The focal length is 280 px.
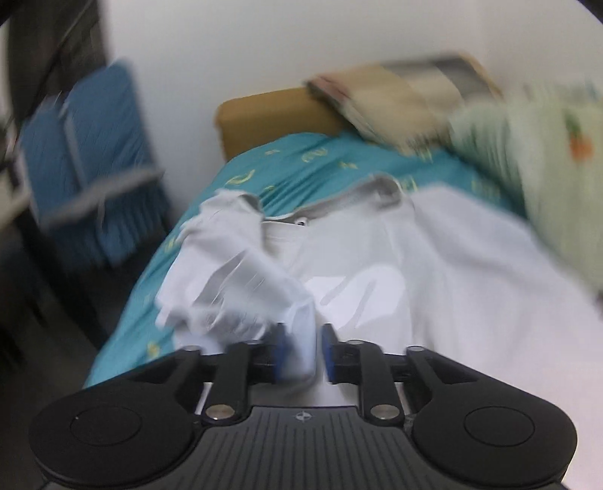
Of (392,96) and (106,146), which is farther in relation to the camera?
(106,146)

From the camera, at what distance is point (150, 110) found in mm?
862

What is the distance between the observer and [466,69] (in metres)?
0.689

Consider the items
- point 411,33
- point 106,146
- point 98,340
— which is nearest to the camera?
point 98,340

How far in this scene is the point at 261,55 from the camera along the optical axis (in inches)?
30.52

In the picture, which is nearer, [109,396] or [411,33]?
[109,396]

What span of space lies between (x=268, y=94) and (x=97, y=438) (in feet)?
3.312

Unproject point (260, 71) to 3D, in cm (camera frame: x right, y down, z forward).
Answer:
(-14.9, -65.2, 80.7)

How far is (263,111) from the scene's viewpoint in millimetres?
807

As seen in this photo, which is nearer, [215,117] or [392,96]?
[392,96]

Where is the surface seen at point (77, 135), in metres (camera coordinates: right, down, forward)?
(-0.952, -0.523, 0.801)

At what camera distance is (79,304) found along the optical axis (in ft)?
1.758

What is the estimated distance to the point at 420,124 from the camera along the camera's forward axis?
0.642 m

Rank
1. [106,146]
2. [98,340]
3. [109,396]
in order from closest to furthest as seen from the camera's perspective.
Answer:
[109,396] → [98,340] → [106,146]

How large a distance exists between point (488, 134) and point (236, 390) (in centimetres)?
55.8

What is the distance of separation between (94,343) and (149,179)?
1.879ft

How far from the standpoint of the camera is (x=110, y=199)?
0.705m

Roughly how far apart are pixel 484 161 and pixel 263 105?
692 mm

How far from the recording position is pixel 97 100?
2.460 feet

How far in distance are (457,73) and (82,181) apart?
155.7 centimetres

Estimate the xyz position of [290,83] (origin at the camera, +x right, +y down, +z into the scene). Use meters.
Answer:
(-0.049, -0.607, 0.834)

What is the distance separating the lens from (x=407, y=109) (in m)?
0.655

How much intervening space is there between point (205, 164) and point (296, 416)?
3.553ft
